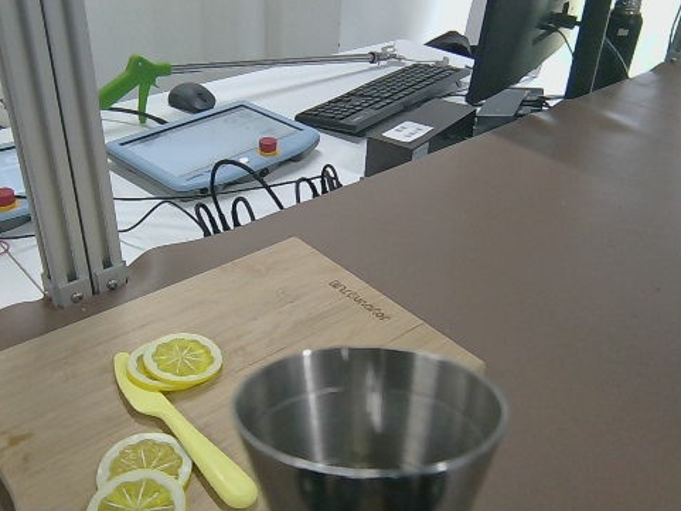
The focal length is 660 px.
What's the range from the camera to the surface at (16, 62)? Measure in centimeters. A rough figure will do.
About 45 centimeters

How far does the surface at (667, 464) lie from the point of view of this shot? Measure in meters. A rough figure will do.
About 0.46 meters

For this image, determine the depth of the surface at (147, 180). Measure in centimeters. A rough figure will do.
About 98 centimeters

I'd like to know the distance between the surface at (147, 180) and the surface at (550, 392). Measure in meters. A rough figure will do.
About 0.68 meters

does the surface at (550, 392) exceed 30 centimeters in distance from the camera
Yes

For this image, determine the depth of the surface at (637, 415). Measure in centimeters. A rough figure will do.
About 50 centimeters

